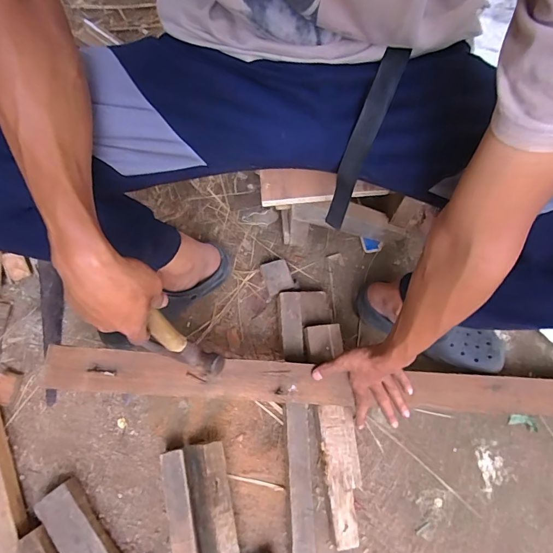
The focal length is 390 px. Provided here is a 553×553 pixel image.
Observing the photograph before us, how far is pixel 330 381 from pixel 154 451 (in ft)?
1.15

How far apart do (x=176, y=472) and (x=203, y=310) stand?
289 millimetres

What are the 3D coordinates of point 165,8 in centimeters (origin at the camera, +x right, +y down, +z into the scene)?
(-12.4, -29.9, 43.8)

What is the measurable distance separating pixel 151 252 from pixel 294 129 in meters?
0.28

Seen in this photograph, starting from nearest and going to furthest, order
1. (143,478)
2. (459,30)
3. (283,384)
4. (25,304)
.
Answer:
1. (459,30)
2. (283,384)
3. (143,478)
4. (25,304)

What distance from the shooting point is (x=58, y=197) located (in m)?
0.32

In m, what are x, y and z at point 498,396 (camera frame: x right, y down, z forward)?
(0.382, 0.206, 0.676)

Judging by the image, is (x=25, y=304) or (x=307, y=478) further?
(x=25, y=304)

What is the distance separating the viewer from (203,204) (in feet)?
2.80

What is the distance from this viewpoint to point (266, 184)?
0.58 metres

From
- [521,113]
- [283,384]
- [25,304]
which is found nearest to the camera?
[521,113]

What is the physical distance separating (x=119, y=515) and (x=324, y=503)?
0.36 m

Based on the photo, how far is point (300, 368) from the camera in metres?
0.64

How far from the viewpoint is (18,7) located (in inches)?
12.35

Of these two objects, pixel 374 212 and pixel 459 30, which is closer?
pixel 459 30

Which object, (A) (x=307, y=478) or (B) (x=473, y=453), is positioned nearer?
(A) (x=307, y=478)

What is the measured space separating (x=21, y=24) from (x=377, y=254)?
2.195ft

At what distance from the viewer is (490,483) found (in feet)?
2.33

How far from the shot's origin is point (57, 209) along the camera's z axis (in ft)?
1.06

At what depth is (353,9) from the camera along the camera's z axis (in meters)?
0.31

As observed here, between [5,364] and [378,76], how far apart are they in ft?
2.64

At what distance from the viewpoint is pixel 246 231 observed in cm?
83.5

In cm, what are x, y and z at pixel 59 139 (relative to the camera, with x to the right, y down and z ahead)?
(-18.1, -11.4, 32.7)
